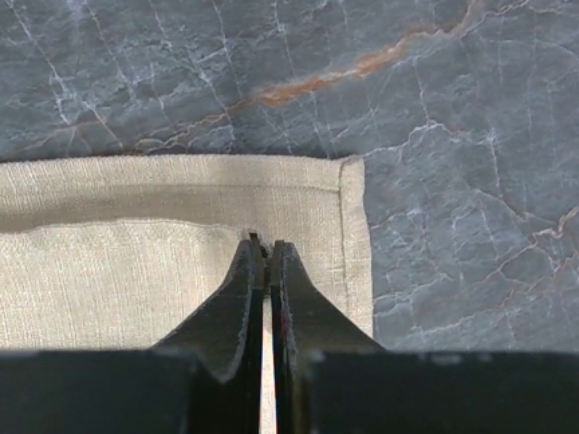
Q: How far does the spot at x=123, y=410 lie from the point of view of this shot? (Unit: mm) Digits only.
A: 33
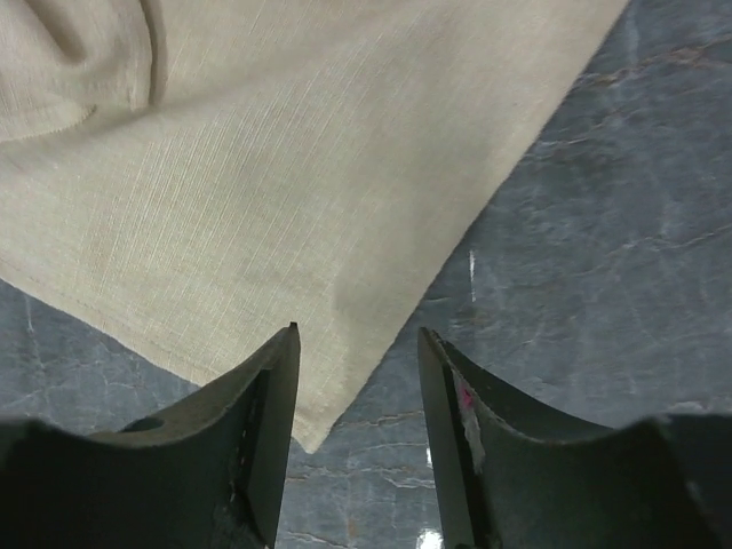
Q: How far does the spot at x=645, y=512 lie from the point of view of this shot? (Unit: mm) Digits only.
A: 35
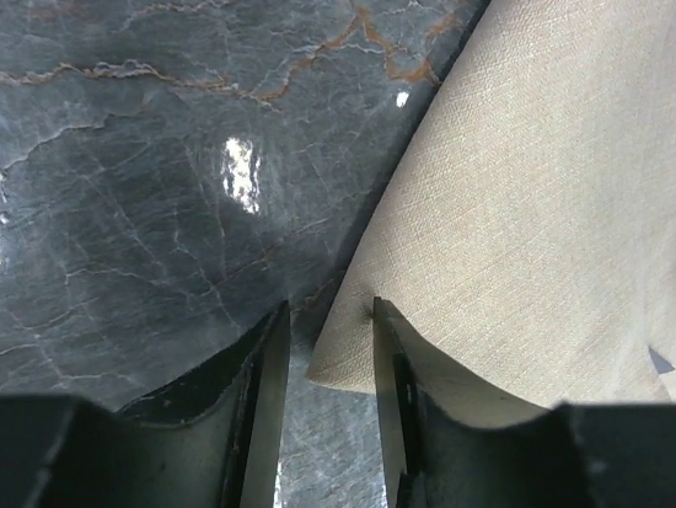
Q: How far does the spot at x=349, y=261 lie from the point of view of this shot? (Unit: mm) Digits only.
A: 158
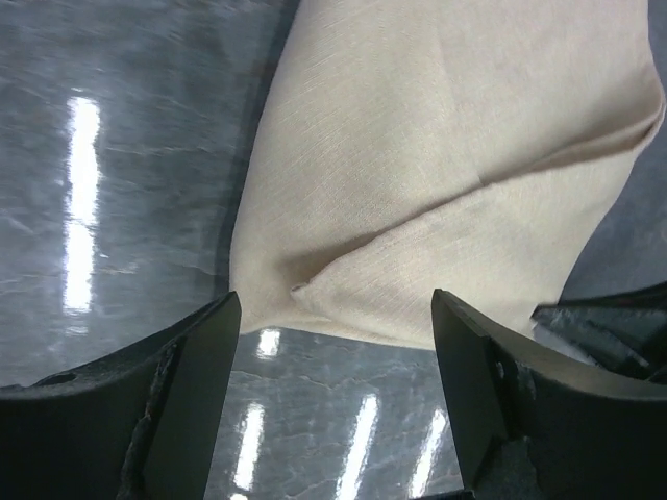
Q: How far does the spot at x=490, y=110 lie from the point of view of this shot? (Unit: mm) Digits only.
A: 238
